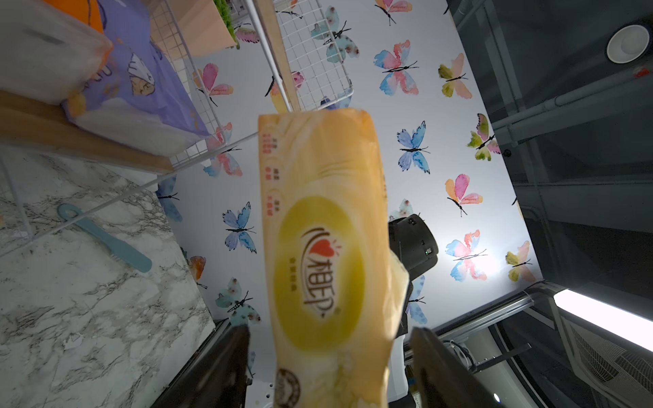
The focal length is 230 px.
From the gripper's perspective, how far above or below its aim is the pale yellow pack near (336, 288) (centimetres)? 3.0 up
